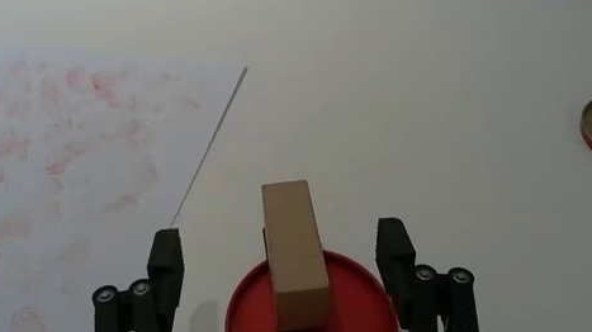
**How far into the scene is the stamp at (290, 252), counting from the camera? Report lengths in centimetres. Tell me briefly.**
The distance between the lens and the stamp at (290, 252) is 17.5 centimetres.

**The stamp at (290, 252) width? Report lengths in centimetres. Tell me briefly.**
The physical width of the stamp at (290, 252) comes out to 1.9 centimetres.

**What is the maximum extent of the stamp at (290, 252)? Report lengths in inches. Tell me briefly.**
Lengthwise, the stamp at (290, 252) comes in at around 2.2 inches.

